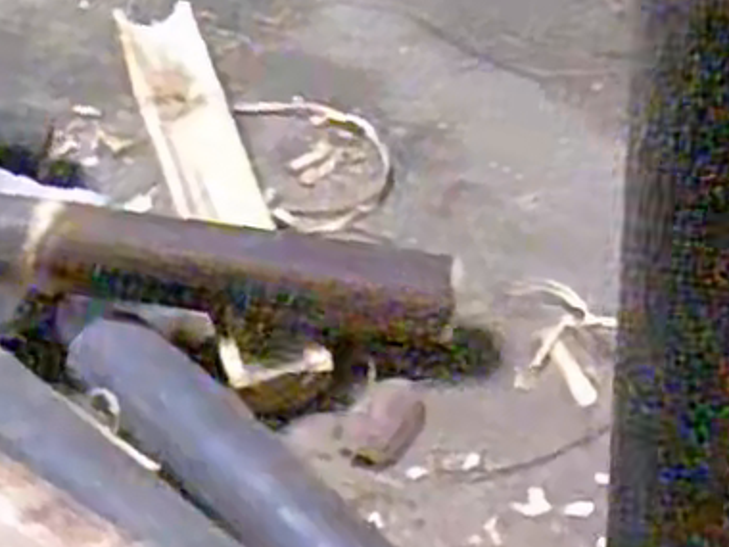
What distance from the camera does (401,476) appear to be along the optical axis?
2.577ft

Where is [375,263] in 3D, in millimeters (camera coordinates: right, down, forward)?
(7, -6, 839)

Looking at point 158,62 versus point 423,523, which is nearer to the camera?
point 423,523

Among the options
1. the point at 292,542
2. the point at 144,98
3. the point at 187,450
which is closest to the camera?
the point at 292,542

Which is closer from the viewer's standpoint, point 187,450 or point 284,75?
point 187,450

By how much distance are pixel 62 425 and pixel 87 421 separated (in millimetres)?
15

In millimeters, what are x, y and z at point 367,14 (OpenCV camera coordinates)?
(3, -239, 1193)

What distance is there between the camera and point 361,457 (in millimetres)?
792

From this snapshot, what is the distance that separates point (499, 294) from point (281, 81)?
0.341 metres

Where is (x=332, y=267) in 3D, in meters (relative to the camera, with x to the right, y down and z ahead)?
(-0.020, -0.004, 0.841)

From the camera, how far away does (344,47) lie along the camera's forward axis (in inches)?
45.00

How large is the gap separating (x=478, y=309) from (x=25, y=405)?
0.285m

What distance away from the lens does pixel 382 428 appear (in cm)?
80.5

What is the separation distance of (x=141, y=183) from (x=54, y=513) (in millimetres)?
426

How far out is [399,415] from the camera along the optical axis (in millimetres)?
811

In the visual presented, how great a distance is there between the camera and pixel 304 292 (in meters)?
0.838

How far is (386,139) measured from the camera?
1.022 metres

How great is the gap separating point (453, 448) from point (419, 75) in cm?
40.6

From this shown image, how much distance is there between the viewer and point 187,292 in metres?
0.834

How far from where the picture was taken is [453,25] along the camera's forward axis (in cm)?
116.8

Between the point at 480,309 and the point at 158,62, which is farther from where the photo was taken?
the point at 158,62

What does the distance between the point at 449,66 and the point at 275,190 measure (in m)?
0.229

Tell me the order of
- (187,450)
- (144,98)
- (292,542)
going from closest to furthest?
(292,542) < (187,450) < (144,98)
